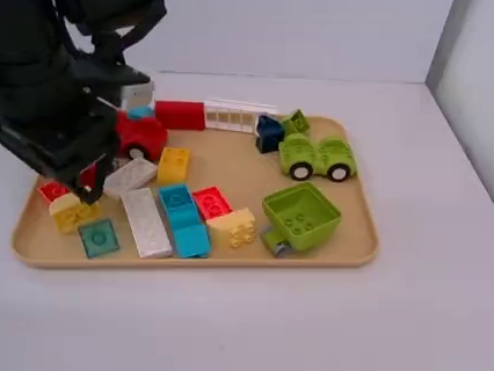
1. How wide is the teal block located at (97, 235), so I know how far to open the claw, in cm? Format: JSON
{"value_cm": 3}
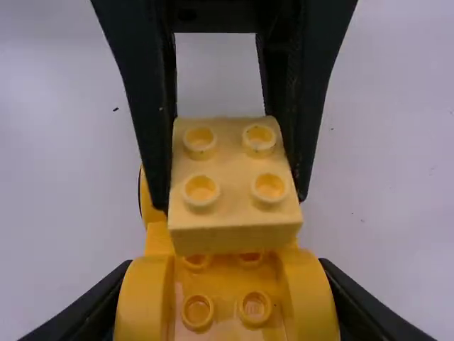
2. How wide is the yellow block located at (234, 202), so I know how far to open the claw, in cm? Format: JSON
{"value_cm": 3}
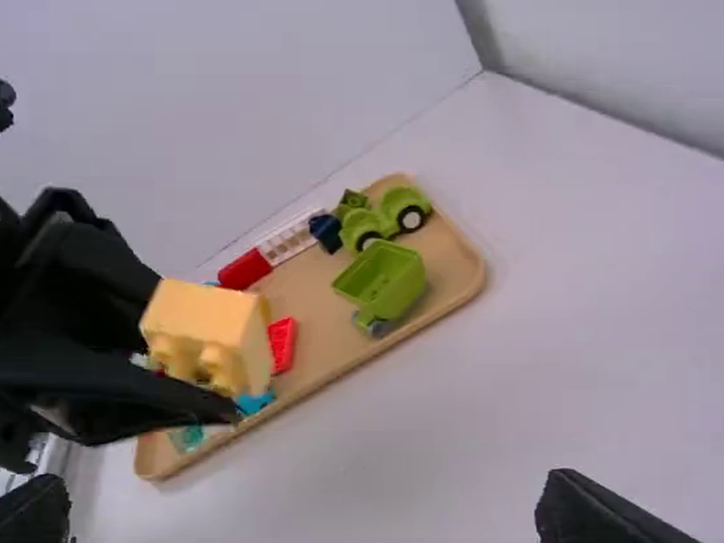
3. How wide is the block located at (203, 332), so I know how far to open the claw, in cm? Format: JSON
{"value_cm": 5}
